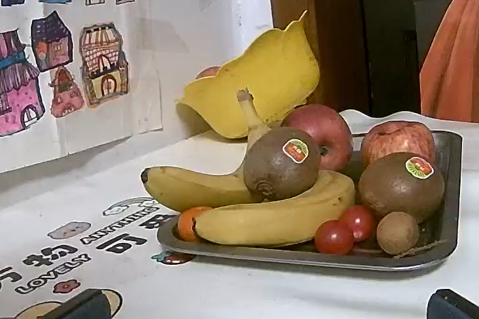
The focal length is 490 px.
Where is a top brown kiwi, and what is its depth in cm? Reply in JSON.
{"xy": [280, 161], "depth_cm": 36.2}
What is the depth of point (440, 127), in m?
0.632
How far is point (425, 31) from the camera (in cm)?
92.5
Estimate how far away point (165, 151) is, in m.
0.666
